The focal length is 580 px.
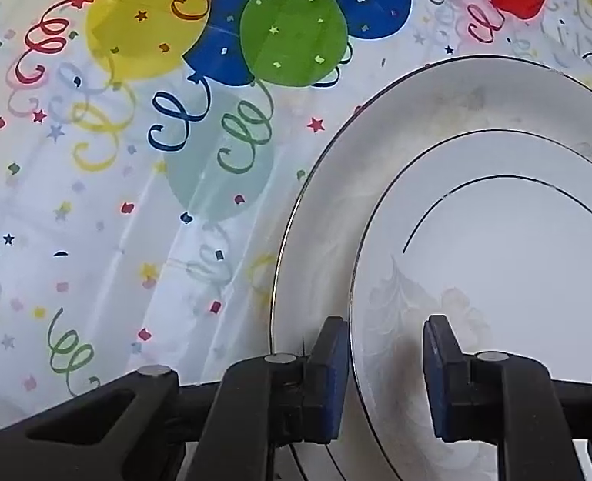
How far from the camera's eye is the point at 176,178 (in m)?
0.186

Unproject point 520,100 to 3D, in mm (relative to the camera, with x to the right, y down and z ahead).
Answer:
(84, -52, 200)

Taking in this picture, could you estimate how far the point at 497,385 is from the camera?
0.101 meters

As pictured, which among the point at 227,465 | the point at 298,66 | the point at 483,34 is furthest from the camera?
the point at 483,34

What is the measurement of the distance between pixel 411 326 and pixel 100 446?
11.7 centimetres

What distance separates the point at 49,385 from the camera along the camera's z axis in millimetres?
160

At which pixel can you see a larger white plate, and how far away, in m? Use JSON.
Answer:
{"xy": [470, 96], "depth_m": 0.191}

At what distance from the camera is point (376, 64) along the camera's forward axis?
22.2 cm

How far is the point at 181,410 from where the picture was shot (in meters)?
0.097

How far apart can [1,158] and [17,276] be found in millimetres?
38

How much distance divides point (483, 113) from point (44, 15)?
0.537 feet

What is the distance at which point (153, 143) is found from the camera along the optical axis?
0.187 meters

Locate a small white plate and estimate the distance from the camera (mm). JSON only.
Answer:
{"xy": [532, 265], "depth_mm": 194}

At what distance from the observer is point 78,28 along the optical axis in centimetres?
18.7

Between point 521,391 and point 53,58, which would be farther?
point 53,58

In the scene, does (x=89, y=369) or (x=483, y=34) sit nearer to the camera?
(x=89, y=369)

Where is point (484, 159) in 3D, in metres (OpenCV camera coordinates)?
(0.066, -0.028, 0.193)

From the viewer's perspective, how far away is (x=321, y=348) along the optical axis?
0.125m
